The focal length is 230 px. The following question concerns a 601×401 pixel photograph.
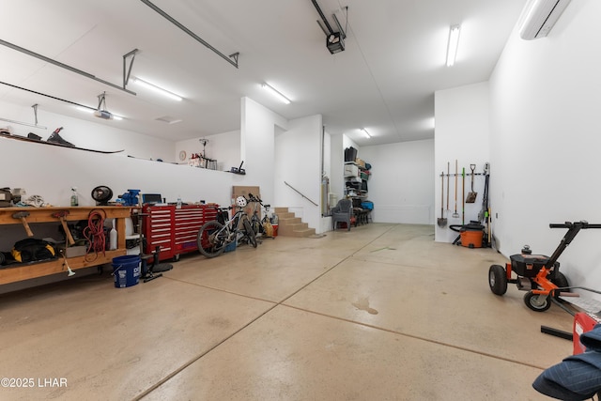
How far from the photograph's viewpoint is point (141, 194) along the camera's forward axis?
365 centimetres

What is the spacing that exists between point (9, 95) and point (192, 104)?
4.02 m

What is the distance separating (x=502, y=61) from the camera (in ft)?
13.5

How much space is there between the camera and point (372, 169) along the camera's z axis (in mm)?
10914

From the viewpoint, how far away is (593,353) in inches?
23.6

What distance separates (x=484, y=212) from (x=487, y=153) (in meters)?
1.35

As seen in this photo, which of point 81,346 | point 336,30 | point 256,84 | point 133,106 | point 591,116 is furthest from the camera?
point 133,106

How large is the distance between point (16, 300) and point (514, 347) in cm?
448

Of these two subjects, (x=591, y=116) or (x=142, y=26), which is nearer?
(x=591, y=116)

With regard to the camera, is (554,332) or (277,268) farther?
(277,268)

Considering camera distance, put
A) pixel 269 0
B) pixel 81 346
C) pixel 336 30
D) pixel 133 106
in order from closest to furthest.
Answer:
pixel 81 346 → pixel 269 0 → pixel 336 30 → pixel 133 106

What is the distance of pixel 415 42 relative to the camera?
3.93 m

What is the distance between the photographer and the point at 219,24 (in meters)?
3.52

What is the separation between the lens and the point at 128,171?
3.74 m

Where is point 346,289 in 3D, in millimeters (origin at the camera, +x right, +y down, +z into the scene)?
(524, 1005, 2549)

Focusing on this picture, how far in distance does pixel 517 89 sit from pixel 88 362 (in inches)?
225

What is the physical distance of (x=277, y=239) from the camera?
6.04 metres

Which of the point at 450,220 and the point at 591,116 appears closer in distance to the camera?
the point at 591,116

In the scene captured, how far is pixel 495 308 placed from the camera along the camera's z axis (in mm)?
2090

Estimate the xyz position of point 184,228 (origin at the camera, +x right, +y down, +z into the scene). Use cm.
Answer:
(-199, 48, 389)

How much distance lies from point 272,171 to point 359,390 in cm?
590

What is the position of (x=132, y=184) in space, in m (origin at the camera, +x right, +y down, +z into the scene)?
(-2.82, -0.27, 3.80)

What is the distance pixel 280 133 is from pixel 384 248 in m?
5.11
